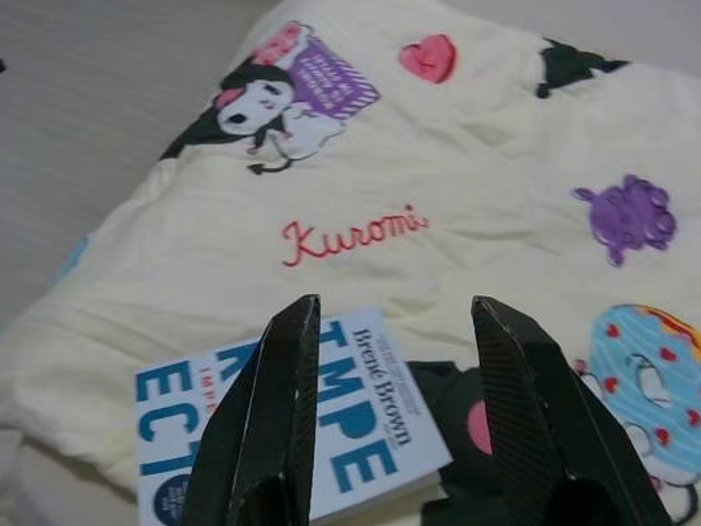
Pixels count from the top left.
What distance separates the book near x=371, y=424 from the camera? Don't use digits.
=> Thirty-seven centimetres.
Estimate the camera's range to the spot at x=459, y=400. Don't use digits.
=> Forty-one centimetres.
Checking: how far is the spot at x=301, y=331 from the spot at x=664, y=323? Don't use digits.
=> Forty-seven centimetres.
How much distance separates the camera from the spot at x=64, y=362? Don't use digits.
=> Forty-one centimetres.
